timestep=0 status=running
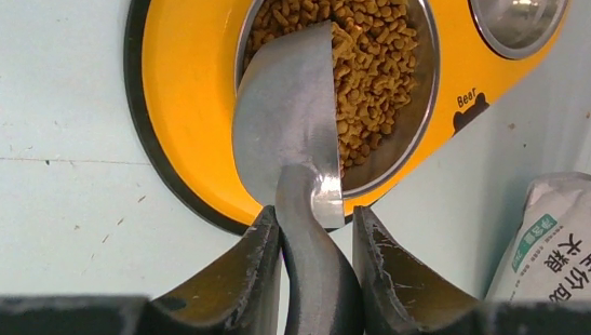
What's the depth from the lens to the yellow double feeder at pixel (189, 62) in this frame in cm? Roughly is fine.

22 cm

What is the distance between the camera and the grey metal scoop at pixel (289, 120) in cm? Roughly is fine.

16 cm

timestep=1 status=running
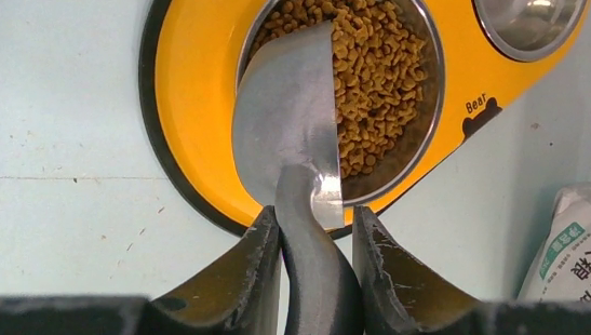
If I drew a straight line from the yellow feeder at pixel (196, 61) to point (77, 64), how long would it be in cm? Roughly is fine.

6 cm

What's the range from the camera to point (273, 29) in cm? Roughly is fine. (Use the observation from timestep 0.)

24 cm

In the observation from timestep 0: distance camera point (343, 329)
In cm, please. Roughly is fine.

10 cm

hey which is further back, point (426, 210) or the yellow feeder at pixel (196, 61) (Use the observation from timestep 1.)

Point (426, 210)

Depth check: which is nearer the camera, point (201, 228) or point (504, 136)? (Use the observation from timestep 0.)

Point (201, 228)

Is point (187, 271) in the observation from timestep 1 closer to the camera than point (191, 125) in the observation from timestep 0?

No

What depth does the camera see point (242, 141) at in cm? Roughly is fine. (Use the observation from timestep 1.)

17 cm

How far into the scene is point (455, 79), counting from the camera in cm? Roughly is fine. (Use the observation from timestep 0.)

30 cm

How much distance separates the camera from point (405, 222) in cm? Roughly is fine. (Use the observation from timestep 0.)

37 cm

